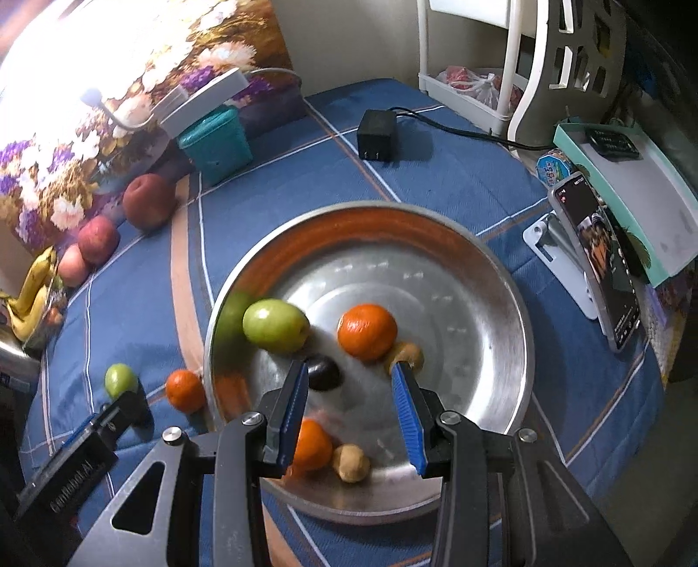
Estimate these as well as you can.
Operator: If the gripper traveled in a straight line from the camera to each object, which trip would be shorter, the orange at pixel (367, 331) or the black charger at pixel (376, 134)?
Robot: the orange
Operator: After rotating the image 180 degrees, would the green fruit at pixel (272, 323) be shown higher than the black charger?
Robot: yes
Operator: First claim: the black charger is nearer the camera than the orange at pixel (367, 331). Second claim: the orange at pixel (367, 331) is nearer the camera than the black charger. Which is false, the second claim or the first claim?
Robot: the first claim
